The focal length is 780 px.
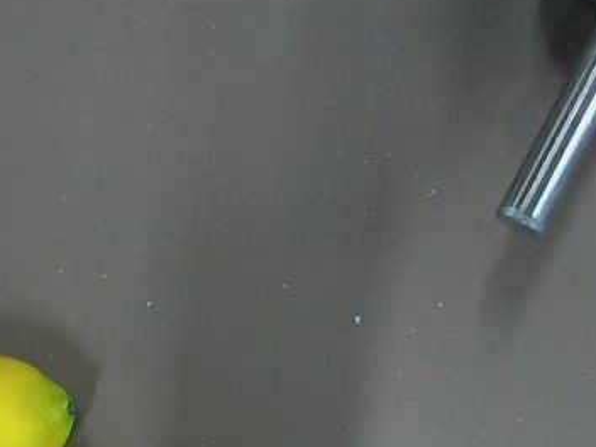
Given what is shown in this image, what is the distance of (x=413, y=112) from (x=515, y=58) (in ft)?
0.164

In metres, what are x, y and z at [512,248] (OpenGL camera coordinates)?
(0.094, -0.011, -0.339)

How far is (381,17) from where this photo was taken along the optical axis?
35.6 cm

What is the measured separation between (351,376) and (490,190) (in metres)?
0.103

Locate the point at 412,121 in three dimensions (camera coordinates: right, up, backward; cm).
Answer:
(5.1, 4.6, -35.0)

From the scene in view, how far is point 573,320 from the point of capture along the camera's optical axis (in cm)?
33.2

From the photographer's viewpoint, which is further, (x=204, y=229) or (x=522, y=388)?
(x=204, y=229)

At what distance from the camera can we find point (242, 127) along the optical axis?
364mm

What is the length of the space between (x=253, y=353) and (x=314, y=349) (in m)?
0.028

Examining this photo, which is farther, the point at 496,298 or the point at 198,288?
the point at 198,288

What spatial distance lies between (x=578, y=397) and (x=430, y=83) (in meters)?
0.152

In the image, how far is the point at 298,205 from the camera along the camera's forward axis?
1.172ft

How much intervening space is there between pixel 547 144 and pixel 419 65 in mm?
87

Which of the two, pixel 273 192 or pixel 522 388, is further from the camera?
pixel 273 192

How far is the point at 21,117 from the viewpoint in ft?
1.260

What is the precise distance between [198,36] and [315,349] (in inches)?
6.07

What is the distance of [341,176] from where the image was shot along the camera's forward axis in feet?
1.163

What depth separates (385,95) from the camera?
0.353 metres

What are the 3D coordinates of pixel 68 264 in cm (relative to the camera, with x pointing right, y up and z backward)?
(-10.8, -2.0, -37.5)

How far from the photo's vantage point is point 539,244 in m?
0.337

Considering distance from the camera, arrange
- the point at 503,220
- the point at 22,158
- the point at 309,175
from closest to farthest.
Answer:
the point at 503,220 → the point at 309,175 → the point at 22,158

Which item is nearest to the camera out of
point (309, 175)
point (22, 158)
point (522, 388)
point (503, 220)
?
point (503, 220)

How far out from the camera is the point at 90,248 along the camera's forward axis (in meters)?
0.373
